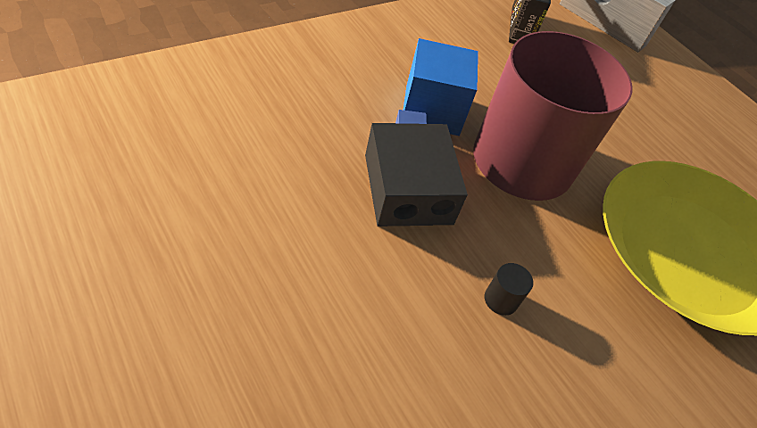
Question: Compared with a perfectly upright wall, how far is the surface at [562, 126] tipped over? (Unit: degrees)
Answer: 1°.

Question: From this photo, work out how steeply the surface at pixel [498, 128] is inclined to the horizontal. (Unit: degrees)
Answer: 89°.

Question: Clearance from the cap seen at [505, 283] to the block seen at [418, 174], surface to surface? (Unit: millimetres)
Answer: 58mm.

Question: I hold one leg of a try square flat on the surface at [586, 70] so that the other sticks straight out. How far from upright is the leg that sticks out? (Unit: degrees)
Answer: 89°.

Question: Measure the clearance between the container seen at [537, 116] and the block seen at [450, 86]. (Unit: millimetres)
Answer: 14mm.

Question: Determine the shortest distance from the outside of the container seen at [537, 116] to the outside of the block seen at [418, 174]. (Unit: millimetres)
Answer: 34mm.

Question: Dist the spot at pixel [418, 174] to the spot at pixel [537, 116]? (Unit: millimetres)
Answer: 97mm.

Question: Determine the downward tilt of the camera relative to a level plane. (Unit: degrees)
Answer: 52°.

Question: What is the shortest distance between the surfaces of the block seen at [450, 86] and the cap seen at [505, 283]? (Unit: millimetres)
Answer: 154mm.

